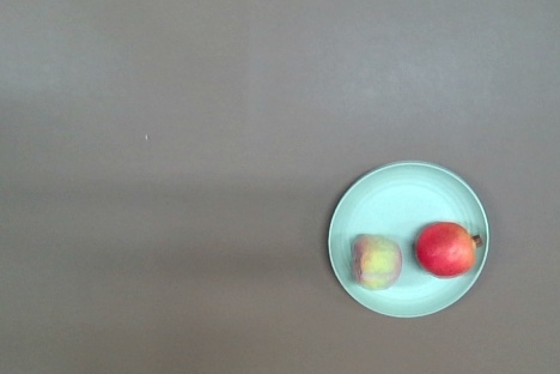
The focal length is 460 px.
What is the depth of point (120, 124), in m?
0.663
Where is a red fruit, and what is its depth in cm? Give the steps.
Pixel: (445, 247)
Endpoints: (419, 236), (473, 263)
Size in the image = √((473 − 419)² + (263 − 236)²) = 60 px
Actual size ≈ 7.8 cm
Distance from the camera = focal length × actual size / size in the image = 460 × 7.8 / 60 = 59.8 cm
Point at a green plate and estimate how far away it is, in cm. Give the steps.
Pixel: (400, 197)
Endpoints: (328, 239), (488, 239)
Size in the image = 488 − 328 = 160 px
Actual size ≈ 22.4 cm
Distance from the camera = focal length × actual size / size in the image = 460 × 22.4 / 160 = 64.4 cm
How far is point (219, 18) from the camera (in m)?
0.625
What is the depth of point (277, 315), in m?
0.710
